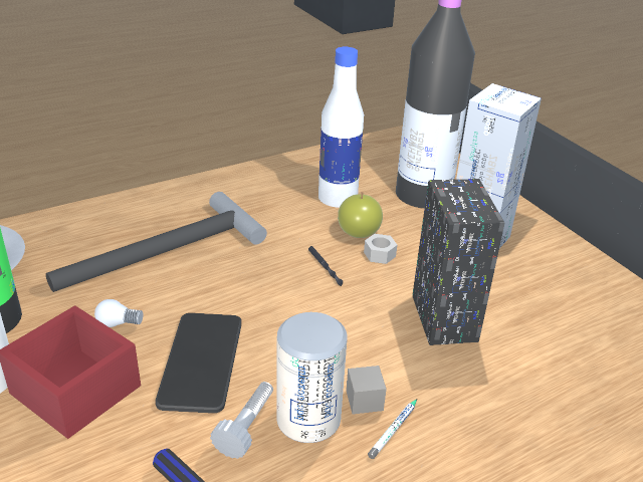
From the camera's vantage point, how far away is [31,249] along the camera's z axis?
3.240ft

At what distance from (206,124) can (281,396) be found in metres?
2.077

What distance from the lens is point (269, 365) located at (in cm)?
82.8

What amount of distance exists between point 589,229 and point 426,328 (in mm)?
345

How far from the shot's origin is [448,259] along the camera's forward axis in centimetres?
78.9

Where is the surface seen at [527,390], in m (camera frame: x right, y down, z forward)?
(0.229, 0.166, 0.808)

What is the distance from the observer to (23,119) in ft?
8.666

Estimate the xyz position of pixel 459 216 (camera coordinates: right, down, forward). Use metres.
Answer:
(0.146, -0.026, 0.775)

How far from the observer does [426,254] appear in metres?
0.858

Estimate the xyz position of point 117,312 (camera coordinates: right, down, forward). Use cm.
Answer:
(-23.2, 8.2, 85.3)

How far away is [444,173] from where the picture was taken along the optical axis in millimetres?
1077

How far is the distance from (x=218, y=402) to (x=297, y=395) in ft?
0.369

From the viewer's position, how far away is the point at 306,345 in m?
0.679

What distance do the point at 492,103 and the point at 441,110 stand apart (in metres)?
0.119

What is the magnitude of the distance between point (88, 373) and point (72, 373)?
8.8 centimetres

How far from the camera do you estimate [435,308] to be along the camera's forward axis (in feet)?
2.719

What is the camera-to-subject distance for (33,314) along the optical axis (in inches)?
34.79
